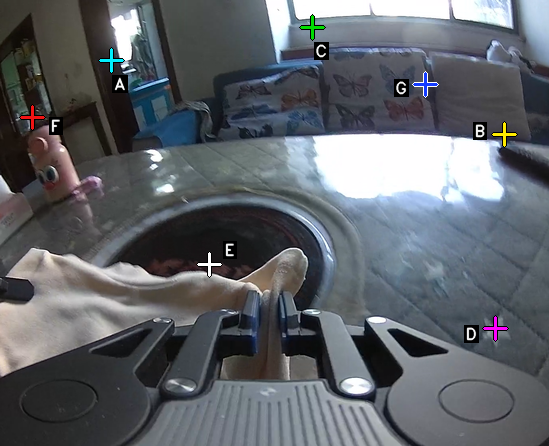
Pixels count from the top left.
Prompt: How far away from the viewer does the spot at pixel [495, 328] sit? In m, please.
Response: 0.16 m.

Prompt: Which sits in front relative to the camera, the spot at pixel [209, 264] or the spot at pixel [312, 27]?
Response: The spot at pixel [209, 264].

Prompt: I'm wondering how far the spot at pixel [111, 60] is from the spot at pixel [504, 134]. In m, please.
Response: 3.08 m.

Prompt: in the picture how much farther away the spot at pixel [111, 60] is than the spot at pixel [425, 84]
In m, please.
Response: 0.78 m.

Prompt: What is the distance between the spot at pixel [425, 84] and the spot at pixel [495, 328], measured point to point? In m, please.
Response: 1.63 m.

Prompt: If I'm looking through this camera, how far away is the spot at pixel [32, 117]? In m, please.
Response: 2.43 m.

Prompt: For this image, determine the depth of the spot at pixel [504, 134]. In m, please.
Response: 1.23 m.

